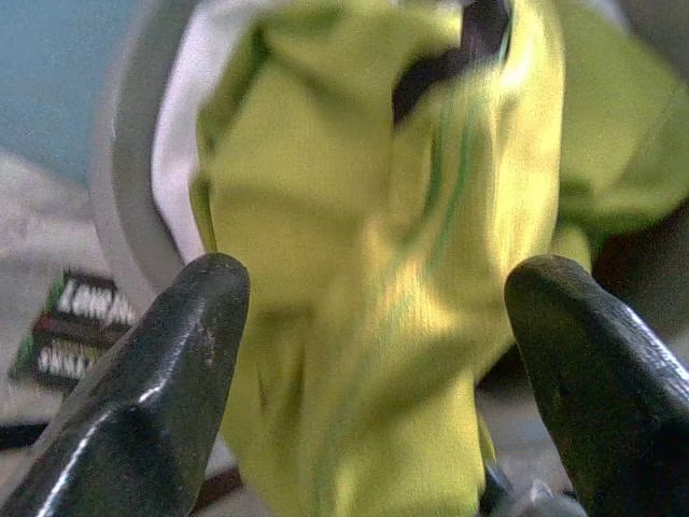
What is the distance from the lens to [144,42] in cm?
23.6

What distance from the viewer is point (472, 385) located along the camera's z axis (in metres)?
0.11

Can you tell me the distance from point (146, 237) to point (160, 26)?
122 millimetres

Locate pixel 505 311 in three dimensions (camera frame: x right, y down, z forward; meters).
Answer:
(0.036, 0.012, 0.103)

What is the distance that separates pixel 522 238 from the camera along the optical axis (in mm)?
118

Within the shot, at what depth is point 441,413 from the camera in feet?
0.34

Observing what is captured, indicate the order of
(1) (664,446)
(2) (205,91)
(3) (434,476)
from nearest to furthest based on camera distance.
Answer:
(1) (664,446) → (3) (434,476) → (2) (205,91)

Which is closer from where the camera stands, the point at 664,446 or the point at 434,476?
the point at 664,446

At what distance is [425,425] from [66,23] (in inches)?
11.63

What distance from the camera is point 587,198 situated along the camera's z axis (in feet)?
0.60

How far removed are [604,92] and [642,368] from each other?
0.623ft

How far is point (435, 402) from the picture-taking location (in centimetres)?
10.4

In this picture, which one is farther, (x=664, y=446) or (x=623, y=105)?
(x=623, y=105)

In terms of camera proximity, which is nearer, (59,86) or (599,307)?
(599,307)

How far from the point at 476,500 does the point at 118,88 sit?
24.6 cm

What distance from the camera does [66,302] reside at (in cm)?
72.4

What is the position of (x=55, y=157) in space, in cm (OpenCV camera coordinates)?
(-20.4, -7.2, 29.8)

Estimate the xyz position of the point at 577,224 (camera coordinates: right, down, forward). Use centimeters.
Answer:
(10.0, -1.6, 19.3)

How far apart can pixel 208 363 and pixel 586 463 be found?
66 mm

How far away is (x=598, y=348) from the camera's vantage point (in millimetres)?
69

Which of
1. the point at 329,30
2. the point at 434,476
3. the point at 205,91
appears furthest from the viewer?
the point at 205,91

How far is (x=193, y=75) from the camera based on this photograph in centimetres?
25.2

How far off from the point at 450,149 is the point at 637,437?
0.227 feet
